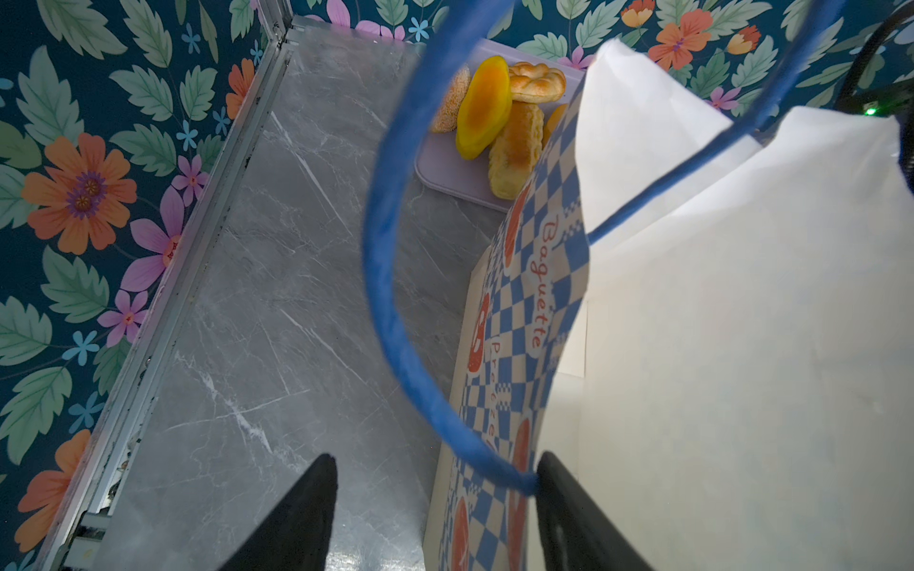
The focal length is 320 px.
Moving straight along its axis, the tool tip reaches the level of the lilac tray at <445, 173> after 39.4 centimetres.
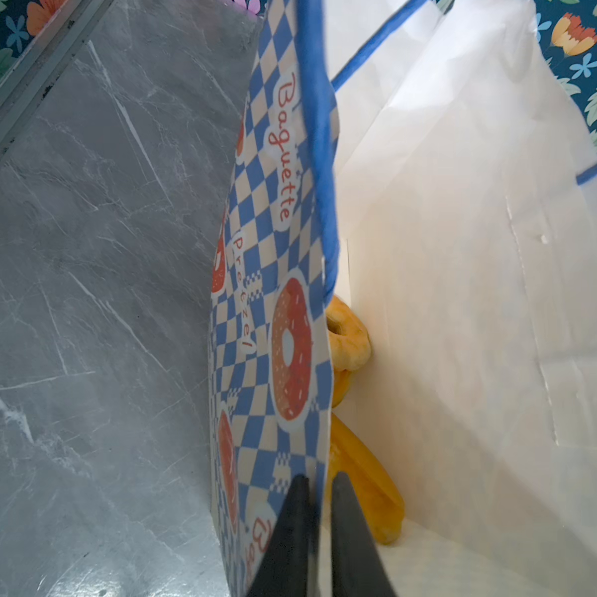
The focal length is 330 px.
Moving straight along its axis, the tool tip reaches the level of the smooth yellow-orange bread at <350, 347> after 16.7 centimetres.
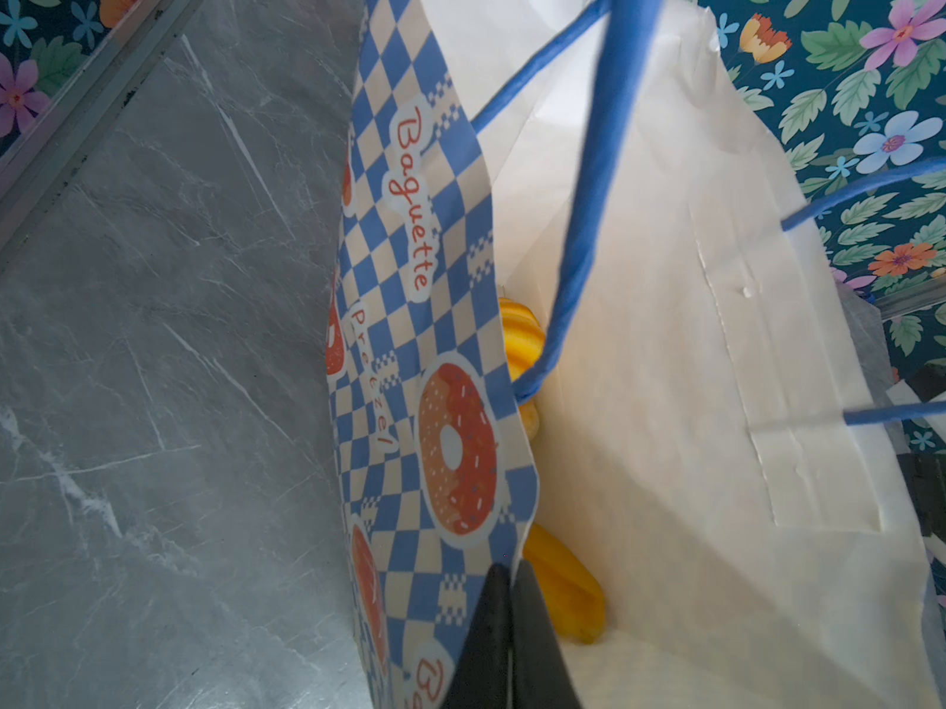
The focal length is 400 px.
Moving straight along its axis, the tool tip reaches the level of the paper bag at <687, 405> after 11.6 centimetres.
